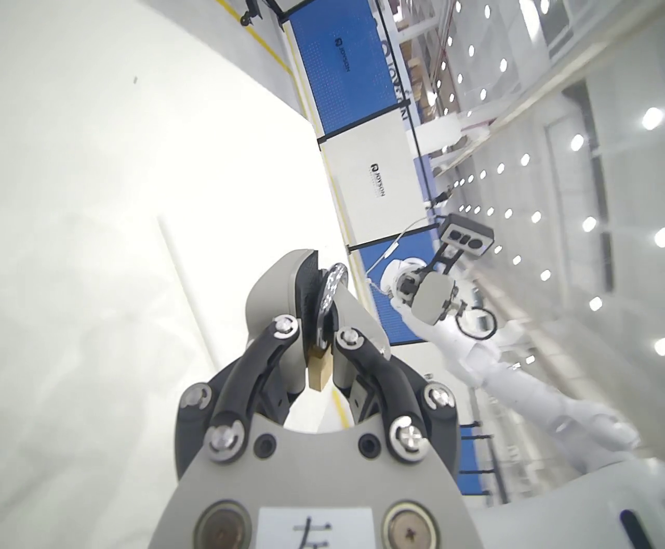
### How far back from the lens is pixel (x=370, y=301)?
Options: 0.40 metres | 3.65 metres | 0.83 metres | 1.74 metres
3.65 metres

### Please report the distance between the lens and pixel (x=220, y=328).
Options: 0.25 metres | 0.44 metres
0.25 metres

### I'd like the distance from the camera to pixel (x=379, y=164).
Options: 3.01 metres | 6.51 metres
3.01 metres

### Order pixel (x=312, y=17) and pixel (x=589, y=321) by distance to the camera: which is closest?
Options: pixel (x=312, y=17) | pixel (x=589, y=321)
pixel (x=312, y=17)

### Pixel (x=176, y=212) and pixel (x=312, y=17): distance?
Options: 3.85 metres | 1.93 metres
3.85 metres

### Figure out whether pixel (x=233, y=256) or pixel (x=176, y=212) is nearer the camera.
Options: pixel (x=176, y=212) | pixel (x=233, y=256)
pixel (x=176, y=212)

